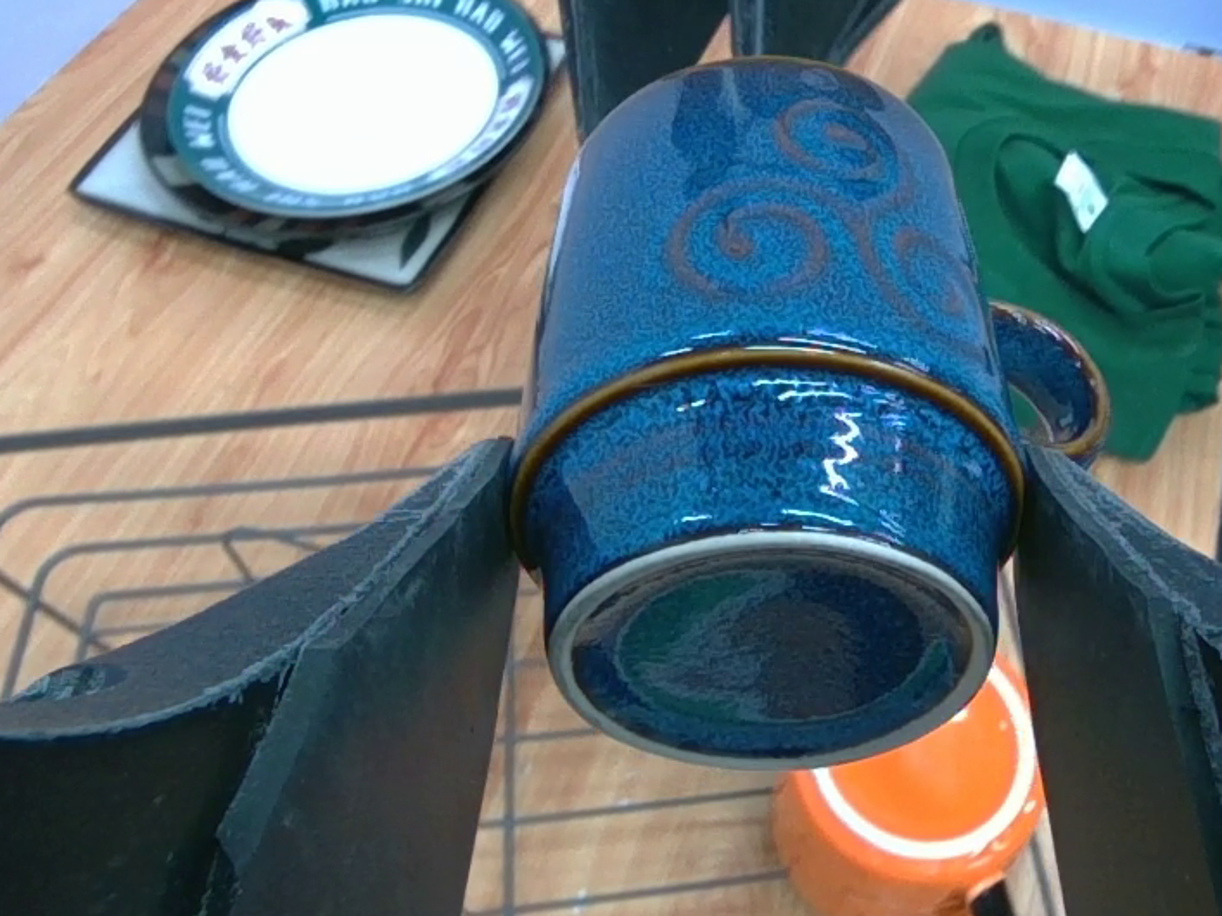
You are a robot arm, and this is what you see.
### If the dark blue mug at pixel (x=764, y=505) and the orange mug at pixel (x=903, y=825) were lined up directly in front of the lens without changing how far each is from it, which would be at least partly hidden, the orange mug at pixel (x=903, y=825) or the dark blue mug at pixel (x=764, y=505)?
the orange mug

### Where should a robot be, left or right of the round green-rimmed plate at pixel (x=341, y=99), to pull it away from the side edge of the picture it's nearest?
right

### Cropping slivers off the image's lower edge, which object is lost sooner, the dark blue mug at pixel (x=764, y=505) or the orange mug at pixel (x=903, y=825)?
the orange mug

